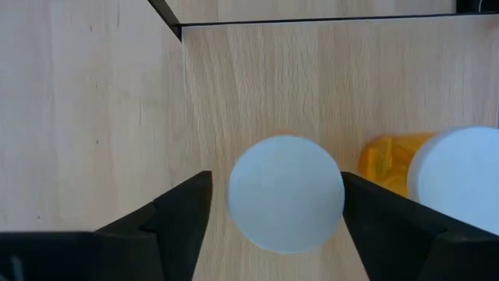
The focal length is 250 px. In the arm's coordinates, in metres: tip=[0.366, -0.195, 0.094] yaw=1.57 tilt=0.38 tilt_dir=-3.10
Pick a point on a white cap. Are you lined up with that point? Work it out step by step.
White cap: at (286, 193)
Going straight down, the gripper lands at: (275, 187)
Offset right in the picture ≈ 0.002 m
Offset up in the picture ≈ 0.000 m
Picture right, in the arm's axes = (cos(yaw), sin(yaw)) = (cos(1.57), sin(1.57)) = (0.001, 1.000)
Picture up, in the arm's axes = (-sin(yaw), cos(yaw)) = (-1.000, 0.001)
Move = offset right · picture right + offset up · picture up = 0.002 · (0.001, 1.000) + 0.000 · (-1.000, 0.001) = (0.000, 0.002) m
Goal = tip + move = (0.366, -0.195) + (0.000, 0.002) = (0.366, -0.193) m
Distance to move = √(0.000² + 0.002²) = 0.002 m
Lined up (within 0.02 m)? 0.002 < 0.02, so yes
